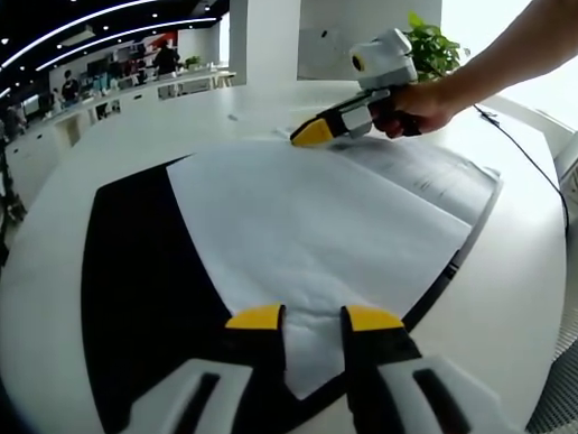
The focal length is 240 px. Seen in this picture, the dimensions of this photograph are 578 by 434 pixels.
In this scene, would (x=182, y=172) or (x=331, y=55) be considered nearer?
(x=182, y=172)

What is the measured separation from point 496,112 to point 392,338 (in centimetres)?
177.6

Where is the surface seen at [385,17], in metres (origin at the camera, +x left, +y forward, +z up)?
(-1.099, 1.882, 2.372)

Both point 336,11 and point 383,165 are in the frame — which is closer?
point 383,165

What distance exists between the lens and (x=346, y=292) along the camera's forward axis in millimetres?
136

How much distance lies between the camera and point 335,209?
0.195m

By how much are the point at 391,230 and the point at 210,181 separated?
0.616ft

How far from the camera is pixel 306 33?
9.225 feet

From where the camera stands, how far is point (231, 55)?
250.3 centimetres

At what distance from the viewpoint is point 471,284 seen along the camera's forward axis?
0.423ft

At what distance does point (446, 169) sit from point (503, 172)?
0.176 meters

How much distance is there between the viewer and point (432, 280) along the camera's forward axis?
0.434 ft

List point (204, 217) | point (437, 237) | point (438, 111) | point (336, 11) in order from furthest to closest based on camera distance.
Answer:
point (336, 11)
point (438, 111)
point (204, 217)
point (437, 237)

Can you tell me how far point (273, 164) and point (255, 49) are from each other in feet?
8.997

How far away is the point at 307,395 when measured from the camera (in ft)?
0.292

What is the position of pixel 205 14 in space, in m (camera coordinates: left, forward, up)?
(2.539, 4.421, 5.477)

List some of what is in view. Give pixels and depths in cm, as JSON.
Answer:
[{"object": "page", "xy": [309, 220], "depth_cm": 18.8}]

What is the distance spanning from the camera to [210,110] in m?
0.540
